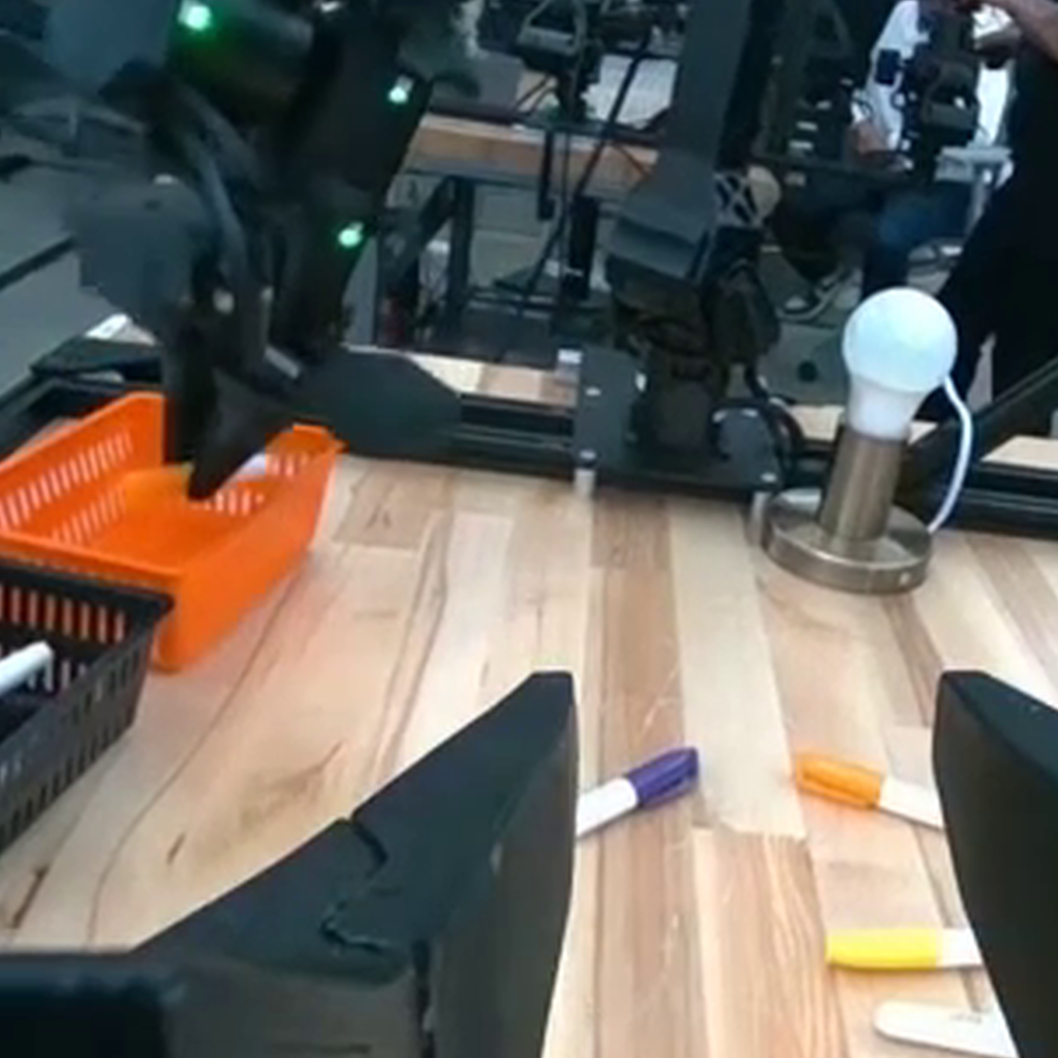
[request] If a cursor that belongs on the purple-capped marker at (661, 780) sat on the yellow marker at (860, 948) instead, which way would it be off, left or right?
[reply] right
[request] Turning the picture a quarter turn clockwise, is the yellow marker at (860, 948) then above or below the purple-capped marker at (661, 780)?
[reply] below
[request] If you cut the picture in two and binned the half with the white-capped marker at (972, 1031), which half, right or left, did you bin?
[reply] right
